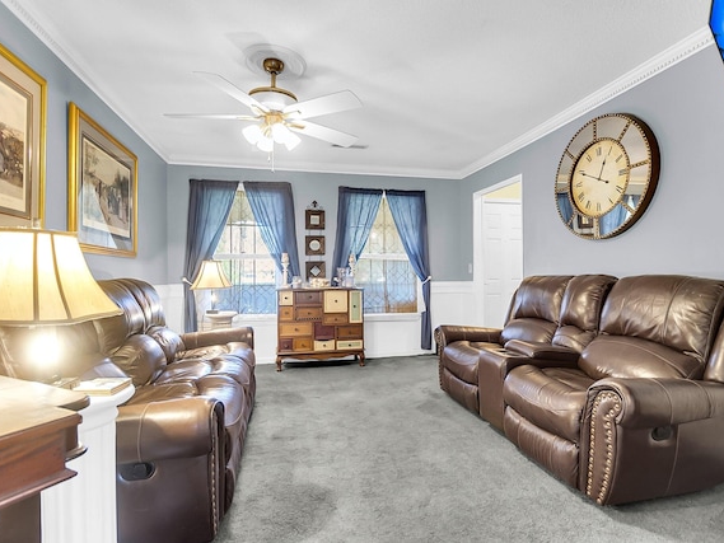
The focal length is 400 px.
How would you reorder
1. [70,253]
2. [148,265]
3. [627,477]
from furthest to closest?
1. [148,265]
2. [627,477]
3. [70,253]

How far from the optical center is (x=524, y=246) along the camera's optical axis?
14.3 feet

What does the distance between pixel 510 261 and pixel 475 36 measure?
3762 millimetres

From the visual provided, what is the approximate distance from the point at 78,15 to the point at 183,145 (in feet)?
7.74

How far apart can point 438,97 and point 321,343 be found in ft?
9.98

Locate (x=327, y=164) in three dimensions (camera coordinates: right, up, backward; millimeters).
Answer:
(-444, 1395, -5274)

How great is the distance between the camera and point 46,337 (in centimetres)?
125

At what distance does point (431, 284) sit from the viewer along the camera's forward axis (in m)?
5.66

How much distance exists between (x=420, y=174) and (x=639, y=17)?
3.46 metres

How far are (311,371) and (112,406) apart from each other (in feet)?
12.0

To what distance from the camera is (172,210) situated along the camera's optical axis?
5.01 m

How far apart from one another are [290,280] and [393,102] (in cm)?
266

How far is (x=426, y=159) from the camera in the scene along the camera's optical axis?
510 cm

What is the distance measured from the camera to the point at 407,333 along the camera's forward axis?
5634mm

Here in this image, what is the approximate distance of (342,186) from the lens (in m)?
5.39

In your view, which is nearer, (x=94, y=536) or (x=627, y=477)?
(x=94, y=536)

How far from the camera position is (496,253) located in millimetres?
5588

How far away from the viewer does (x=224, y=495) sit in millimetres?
1842

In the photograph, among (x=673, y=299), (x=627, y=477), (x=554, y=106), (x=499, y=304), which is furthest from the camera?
(x=499, y=304)

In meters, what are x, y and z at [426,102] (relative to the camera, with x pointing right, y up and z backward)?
(0.55, 1.42, -3.38)

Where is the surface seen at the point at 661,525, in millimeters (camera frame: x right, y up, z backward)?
(1336, -1136, -1777)

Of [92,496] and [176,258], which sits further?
[176,258]

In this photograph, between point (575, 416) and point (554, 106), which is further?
point (554, 106)
